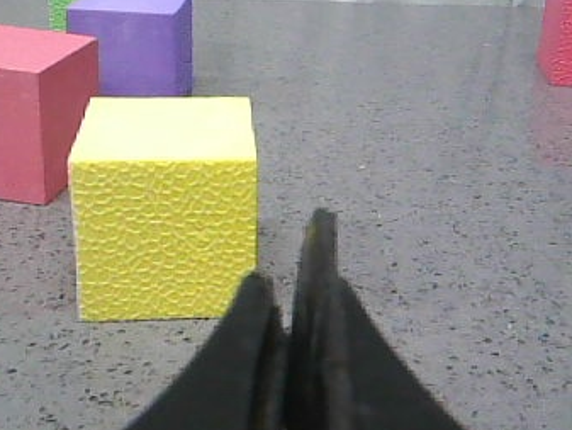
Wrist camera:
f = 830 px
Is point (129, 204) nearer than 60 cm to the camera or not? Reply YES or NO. YES
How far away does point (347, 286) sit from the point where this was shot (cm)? About 10.7 cm.
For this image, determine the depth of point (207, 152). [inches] Looks like 10.6 in.
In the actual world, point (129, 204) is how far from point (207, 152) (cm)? It's about 3.0 cm.
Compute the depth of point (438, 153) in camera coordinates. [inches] Around 16.9 in.
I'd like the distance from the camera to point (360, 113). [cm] Maybe 48.6 cm.
